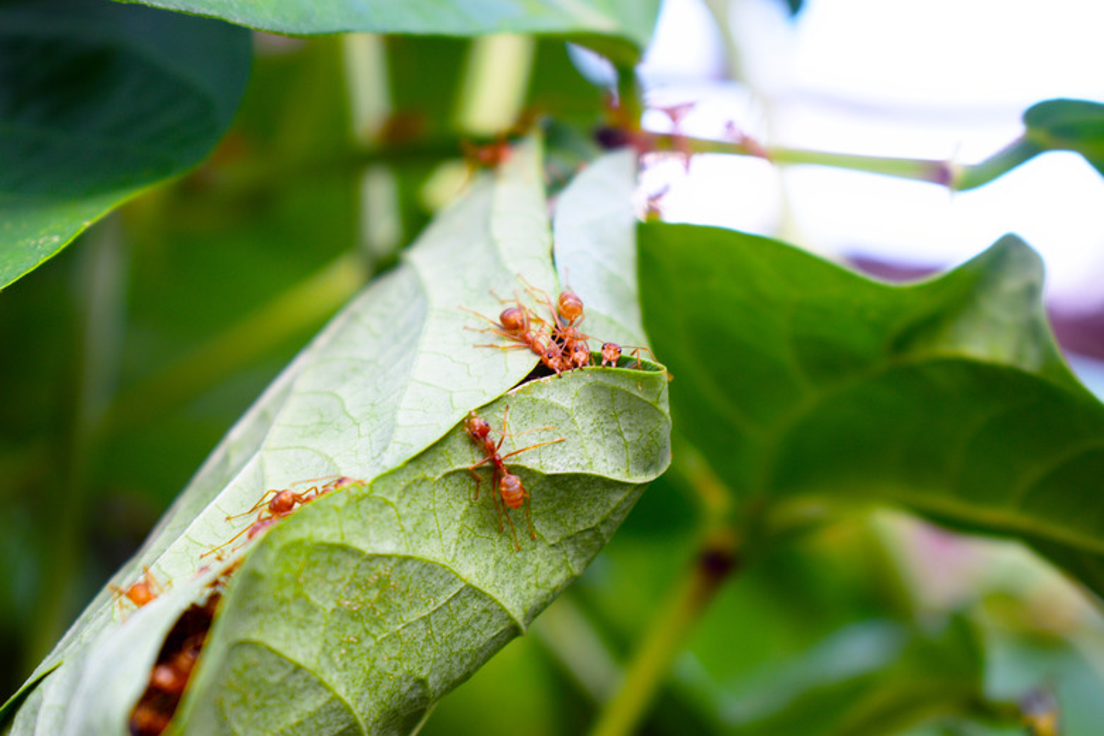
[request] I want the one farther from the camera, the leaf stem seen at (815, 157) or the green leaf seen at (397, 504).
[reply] That would be the leaf stem.
